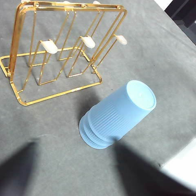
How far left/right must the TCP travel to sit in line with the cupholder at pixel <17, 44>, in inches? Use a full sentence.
In the left-right direction, the cupholder at pixel <17, 44> is displaced from the claw by 3.9in left.
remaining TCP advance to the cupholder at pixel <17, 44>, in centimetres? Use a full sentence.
Only counting the approach direction, the cupholder at pixel <17, 44> is forward of the fingertip plane by 22.0cm.
